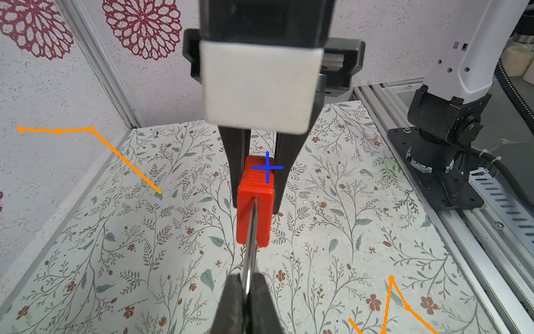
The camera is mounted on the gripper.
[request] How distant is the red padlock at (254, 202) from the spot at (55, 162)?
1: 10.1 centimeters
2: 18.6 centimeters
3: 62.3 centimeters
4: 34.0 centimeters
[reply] 3
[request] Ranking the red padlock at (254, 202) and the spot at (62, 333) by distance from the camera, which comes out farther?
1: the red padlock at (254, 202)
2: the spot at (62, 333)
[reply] 2
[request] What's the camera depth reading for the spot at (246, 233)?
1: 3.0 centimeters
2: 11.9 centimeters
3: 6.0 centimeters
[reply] 2
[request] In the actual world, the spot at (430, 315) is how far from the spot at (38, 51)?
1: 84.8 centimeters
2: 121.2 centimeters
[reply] 1
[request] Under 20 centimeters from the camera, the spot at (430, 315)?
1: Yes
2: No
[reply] 2
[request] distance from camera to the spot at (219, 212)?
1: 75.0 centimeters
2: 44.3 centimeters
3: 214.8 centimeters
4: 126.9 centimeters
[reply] 2
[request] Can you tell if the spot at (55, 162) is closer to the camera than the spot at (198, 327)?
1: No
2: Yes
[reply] 1
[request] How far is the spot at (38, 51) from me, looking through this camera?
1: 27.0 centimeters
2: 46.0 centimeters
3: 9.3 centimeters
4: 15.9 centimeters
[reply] 2
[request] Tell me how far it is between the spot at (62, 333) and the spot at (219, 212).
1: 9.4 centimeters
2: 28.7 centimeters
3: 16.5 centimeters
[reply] 2
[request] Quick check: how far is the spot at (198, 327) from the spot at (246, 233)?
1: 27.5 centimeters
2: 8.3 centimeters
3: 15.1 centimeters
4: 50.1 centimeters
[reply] 1
